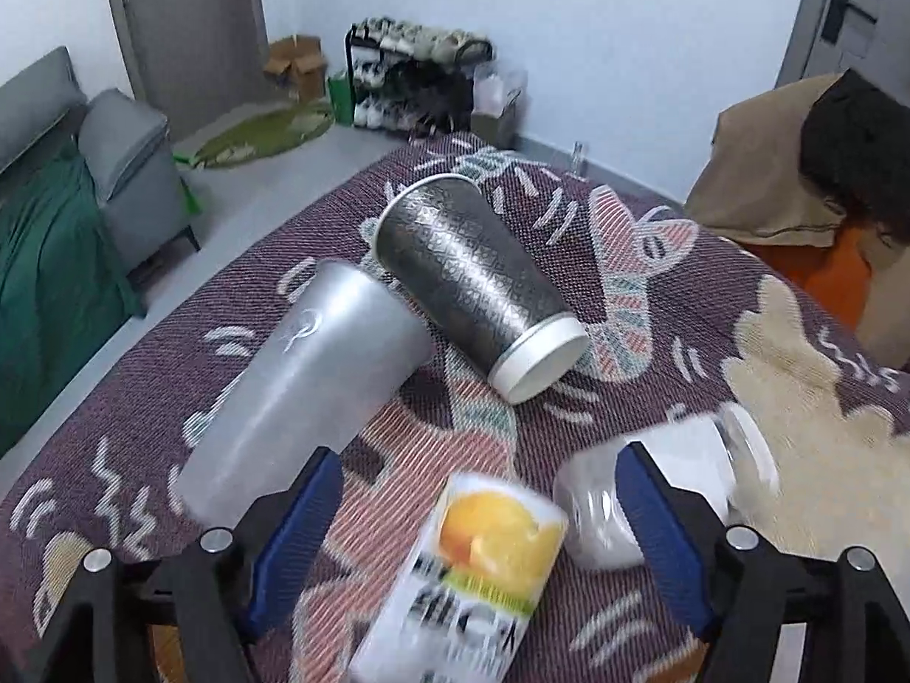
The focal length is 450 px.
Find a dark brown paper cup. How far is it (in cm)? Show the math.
Position in the image: (471, 277)
Edges: (402, 190), (551, 384)
Span in the image = sqrt((551 - 402)**2 + (384 - 190)**2) = 245 px
Physical span ~ 14.8 cm
Depth = focal length * physical span / span in the image = 450 * 14.8 / 245 = 27.2 cm
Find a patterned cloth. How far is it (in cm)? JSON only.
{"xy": [693, 326], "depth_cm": 31.6}
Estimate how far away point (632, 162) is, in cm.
157.1
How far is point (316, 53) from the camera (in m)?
2.041
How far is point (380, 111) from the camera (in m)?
1.830
